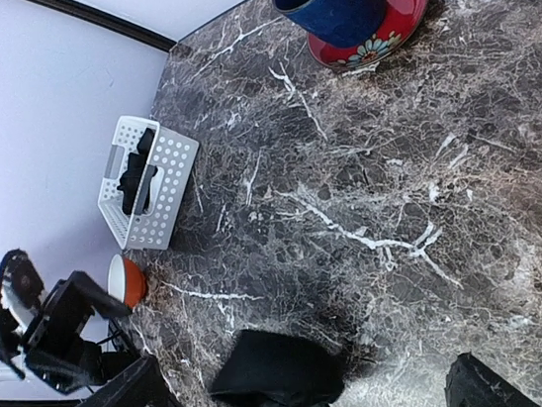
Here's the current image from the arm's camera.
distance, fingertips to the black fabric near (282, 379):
18.2 centimetres
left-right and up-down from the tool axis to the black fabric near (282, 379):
2.0 centimetres to the left, 14.8 centimetres down
